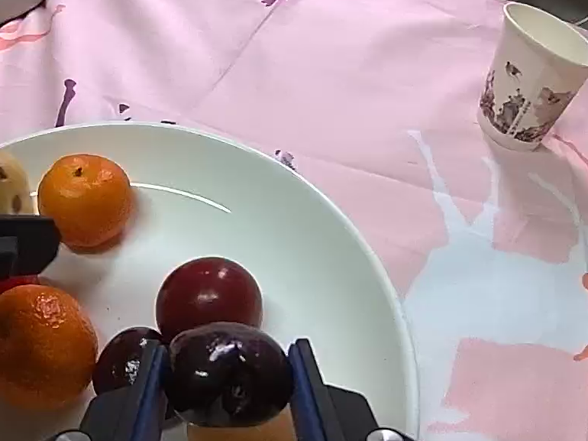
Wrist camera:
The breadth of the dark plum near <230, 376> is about 3 cm.
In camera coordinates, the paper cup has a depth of 21 cm.
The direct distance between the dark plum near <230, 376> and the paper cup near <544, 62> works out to 25 cm.
